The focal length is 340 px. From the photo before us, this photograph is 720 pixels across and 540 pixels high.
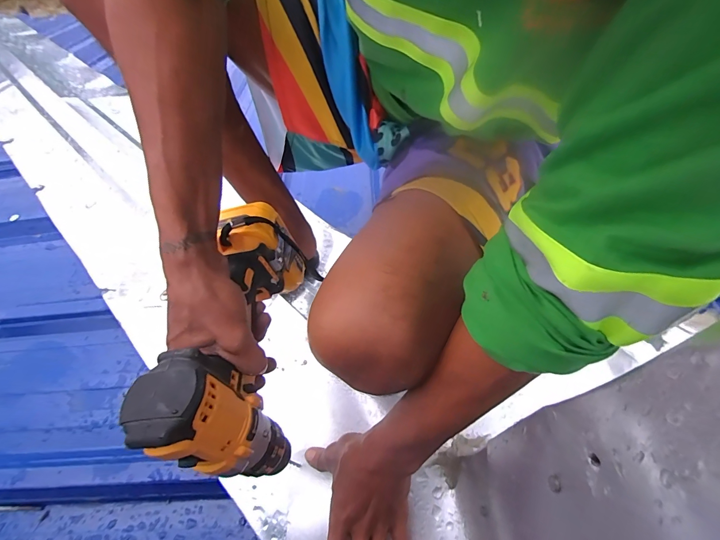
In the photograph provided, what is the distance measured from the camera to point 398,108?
0.394m

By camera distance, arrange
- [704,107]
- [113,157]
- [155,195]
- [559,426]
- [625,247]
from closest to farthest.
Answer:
[704,107], [625,247], [559,426], [155,195], [113,157]

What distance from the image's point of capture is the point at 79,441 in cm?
45.7

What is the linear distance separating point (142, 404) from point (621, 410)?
253mm

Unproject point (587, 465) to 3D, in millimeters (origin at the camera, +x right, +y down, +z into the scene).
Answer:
(110, 95, 166)

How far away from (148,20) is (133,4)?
0.013 meters

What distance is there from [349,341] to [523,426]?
0.133 meters

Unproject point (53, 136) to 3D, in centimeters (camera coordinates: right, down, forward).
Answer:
(-84.7, -36.8, 94.7)

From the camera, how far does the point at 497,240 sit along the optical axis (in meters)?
0.212

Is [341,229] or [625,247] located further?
[341,229]

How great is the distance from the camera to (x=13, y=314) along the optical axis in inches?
23.42

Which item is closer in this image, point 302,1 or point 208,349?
point 208,349

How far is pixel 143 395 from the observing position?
8.47 inches

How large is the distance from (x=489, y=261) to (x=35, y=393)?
2.185ft

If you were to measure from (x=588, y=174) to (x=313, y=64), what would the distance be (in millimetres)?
337

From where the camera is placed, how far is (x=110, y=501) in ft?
1.365

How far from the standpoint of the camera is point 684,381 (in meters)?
0.115

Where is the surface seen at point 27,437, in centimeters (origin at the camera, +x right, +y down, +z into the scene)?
(-45.7, 22.9, 47.1)

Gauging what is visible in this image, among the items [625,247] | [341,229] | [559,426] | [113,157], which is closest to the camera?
[625,247]

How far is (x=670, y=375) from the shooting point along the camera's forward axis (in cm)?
12.0

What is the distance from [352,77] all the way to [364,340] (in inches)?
12.13

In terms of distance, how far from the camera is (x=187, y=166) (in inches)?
9.89

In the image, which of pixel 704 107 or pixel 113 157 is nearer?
pixel 704 107
